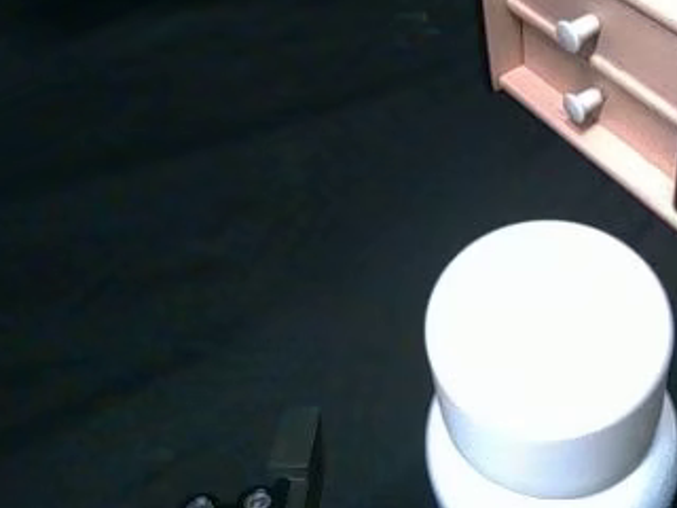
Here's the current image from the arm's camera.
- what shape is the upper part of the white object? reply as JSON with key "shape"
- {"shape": "cylinder"}
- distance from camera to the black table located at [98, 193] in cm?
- About 37.4 centimetres
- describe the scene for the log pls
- A white object with a rounded top stands at the lower right on a dark, nearly black surface. Part of a light wooden unit with two knobs shows in the upper right corner. A piece of the dark gripper is visible at the bottom edge.
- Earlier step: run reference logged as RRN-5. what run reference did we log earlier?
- The run reference logged earlier was RRN-5.
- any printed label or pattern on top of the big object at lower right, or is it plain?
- Plain, no markings
